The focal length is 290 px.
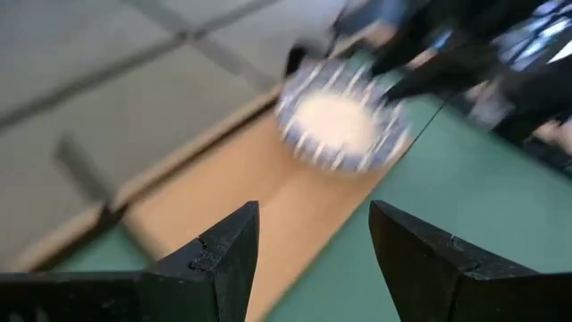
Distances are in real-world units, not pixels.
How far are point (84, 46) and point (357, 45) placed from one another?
6.269 feet

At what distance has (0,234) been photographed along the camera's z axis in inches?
43.04

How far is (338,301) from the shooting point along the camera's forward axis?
0.360 metres

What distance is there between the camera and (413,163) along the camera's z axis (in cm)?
52.1

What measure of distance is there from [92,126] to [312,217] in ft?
4.972

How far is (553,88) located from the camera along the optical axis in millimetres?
481

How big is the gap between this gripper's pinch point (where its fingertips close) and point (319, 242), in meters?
0.268

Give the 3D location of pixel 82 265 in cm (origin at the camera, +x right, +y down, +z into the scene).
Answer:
(-23.9, 11.7, 33.2)

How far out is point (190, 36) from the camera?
2.055m

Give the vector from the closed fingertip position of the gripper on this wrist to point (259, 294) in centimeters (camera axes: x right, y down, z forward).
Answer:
(-4.2, 12.2, 20.3)

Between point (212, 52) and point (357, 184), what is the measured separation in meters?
1.852

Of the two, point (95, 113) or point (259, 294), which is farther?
point (95, 113)

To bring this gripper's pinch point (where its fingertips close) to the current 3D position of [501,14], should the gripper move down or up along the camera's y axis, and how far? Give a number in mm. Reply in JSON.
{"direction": "up", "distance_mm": 148}

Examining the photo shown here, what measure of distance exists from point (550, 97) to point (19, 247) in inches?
64.23

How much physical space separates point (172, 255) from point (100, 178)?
4.875 feet

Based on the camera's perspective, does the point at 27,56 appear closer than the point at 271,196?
No

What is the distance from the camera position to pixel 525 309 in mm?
45

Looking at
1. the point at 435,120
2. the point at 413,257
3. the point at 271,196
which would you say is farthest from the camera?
the point at 435,120

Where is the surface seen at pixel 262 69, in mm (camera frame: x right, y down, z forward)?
(-177, -636, 1942)

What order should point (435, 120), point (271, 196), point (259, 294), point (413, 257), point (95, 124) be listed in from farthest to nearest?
point (95, 124), point (435, 120), point (271, 196), point (259, 294), point (413, 257)

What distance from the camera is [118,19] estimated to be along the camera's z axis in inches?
80.64

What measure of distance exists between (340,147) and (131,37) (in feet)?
6.843

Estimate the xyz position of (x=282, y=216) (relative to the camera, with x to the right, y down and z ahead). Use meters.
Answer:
(-0.007, 0.067, 0.376)

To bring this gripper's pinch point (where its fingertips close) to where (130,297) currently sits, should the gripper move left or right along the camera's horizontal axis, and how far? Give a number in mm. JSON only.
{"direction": "left", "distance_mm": 29}

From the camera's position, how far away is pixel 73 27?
1918mm

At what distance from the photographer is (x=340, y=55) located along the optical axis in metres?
0.655
